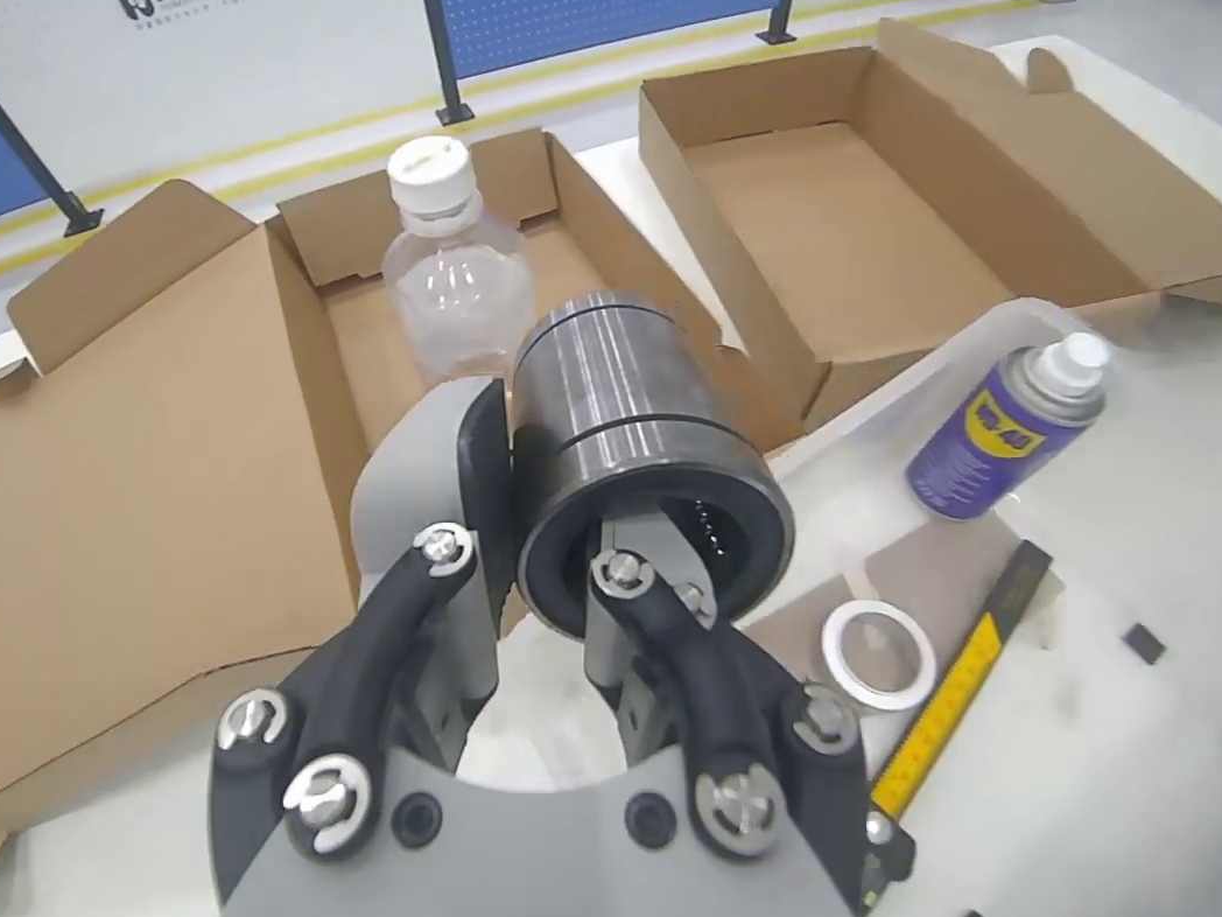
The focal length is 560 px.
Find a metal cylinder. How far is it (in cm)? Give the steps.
Pixel: (619, 420)
Endpoints: (514, 474), (750, 444)
Size in pixels = sqrt((750 - 514)**2 + (474 - 444)**2) = 238 px
True size ~ 4.8 cm
Distance from the camera = focal length * true size / size in pixels = 560 * 4.8 / 238 = 11.3 cm
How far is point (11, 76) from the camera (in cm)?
160.0
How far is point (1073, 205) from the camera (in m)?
0.33
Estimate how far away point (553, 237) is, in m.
0.44
